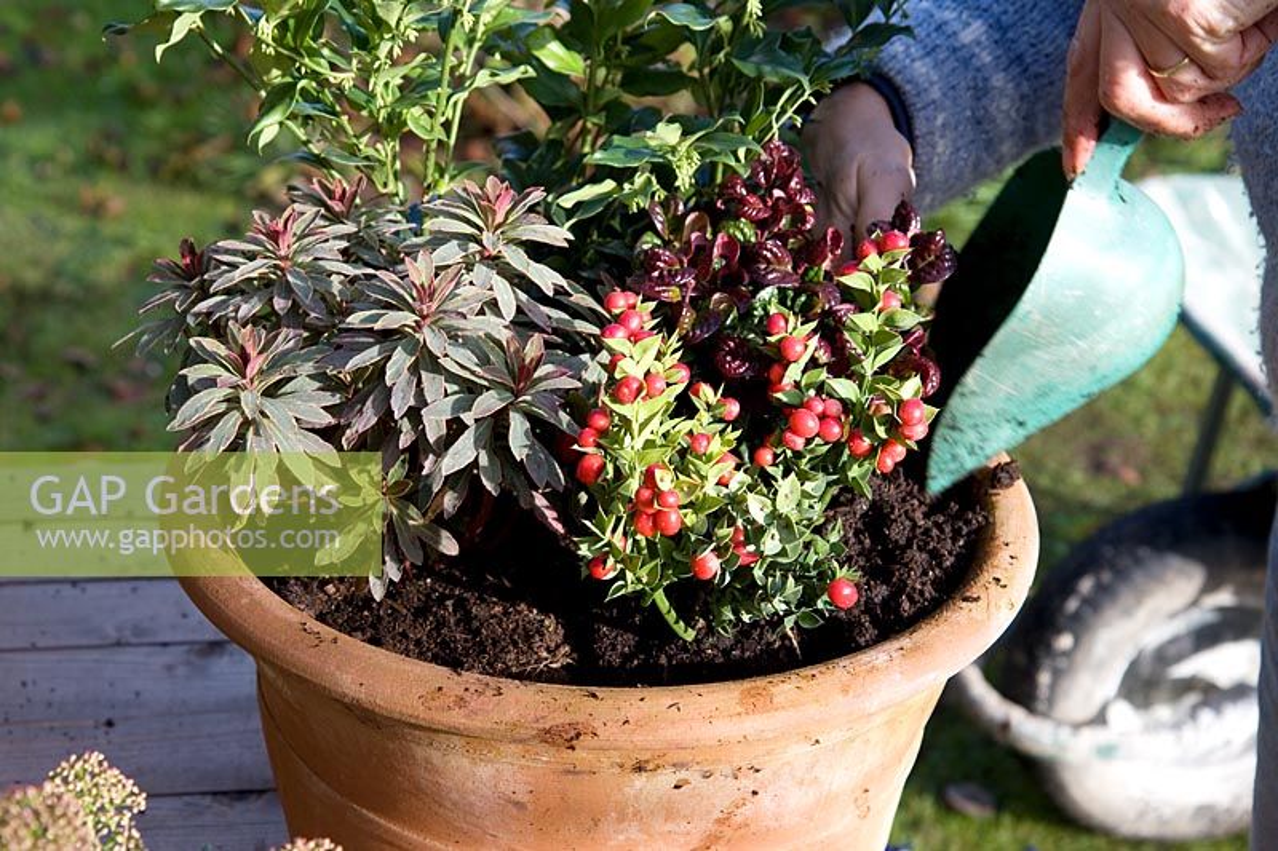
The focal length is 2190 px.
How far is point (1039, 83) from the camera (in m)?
1.301
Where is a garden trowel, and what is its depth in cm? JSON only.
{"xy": [1048, 305], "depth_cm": 112.4}
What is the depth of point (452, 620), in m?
1.104
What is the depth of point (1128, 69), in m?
1.077
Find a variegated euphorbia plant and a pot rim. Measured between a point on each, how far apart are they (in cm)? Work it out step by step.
Variegated euphorbia plant: at (384, 348), depth ≈ 106.1 cm
Pot rim: at (638, 704), depth ≈ 100.3 cm
Offset in the image plane ≈ 20.6 cm
Depth offset = 106.1 - 100.3 = 5.8 cm
Total distance = sqrt(offset in the image plane^2 + depth offset^2) = sqrt(20.6^2 + 5.8^2) = 21.4 cm
